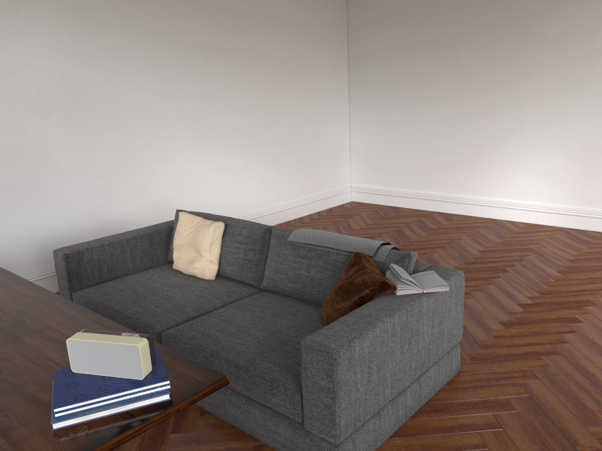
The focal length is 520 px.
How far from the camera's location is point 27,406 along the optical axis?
1665mm

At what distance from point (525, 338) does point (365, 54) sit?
16.6ft

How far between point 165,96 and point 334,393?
4133mm

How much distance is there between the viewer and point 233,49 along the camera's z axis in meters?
5.96

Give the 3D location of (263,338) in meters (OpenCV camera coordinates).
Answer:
(-0.20, 0.55, 2.84)

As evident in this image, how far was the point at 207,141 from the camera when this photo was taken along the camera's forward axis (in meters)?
5.88

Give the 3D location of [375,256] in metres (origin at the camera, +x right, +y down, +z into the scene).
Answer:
(0.43, 0.11, 3.03)

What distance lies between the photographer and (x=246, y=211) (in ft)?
21.3

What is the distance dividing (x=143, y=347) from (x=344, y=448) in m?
1.11

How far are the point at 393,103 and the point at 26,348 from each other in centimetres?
615

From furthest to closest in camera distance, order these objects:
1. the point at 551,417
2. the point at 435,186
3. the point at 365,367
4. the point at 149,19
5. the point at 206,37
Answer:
the point at 435,186 → the point at 206,37 → the point at 149,19 → the point at 551,417 → the point at 365,367

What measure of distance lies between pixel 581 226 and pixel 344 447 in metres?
4.89

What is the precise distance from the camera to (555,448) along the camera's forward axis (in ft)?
8.07

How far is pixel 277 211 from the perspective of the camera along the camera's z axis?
22.6 ft

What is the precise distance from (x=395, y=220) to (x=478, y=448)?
450cm

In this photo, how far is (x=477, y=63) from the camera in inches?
250

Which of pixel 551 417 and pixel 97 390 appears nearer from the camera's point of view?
pixel 97 390

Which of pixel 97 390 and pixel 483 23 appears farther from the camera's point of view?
pixel 483 23

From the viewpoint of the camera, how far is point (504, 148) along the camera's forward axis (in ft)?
21.0

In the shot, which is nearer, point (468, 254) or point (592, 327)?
point (592, 327)

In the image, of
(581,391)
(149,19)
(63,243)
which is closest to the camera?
(581,391)

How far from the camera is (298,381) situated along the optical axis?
2.44 m

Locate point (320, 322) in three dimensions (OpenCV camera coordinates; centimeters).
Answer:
(11, 50, 303)
